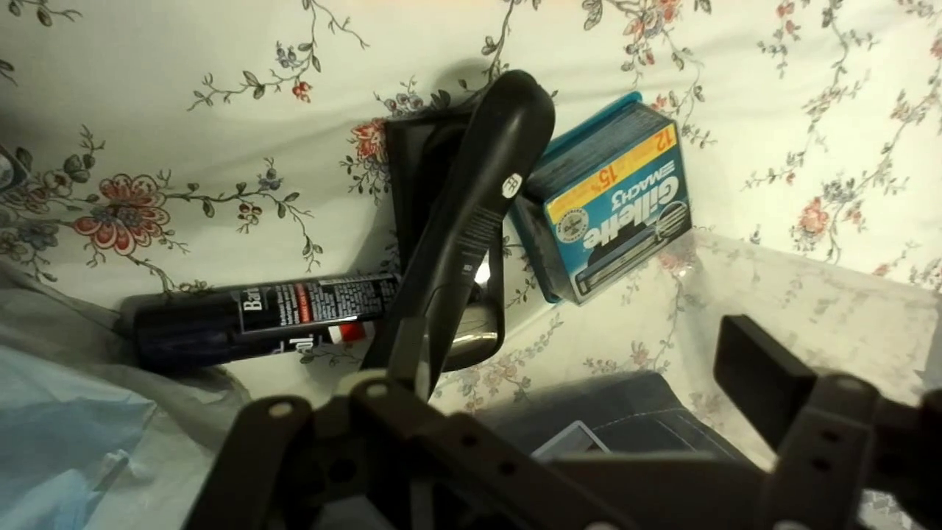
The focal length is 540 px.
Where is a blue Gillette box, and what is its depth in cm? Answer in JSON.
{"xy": [600, 210], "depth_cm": 29.6}
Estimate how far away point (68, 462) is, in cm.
17.6
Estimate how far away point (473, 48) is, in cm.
26.6
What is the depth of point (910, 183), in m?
0.440
